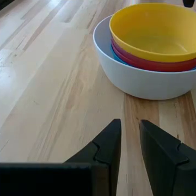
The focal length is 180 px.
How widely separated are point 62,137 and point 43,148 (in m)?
0.021

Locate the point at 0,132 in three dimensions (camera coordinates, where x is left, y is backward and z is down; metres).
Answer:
(0.108, -0.207, 0.039)

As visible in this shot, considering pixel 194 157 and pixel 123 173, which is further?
pixel 123 173

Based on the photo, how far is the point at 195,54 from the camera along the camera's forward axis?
16.5 cm

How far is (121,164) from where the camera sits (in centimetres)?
16.8

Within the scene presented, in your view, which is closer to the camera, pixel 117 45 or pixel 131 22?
pixel 117 45

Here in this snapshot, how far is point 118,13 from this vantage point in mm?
220

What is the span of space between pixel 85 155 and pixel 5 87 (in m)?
0.234

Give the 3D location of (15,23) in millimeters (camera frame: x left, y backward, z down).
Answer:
(178, -401, -161)

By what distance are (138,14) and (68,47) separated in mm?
138

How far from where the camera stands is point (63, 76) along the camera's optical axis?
26.6cm

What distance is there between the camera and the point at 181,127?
0.189m

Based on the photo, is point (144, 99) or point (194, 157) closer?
point (194, 157)

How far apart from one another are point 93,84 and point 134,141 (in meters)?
0.102

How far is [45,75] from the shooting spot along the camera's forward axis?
0.270 meters

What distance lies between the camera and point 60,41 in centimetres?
33.7

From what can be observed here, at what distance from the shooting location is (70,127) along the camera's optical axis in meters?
0.203
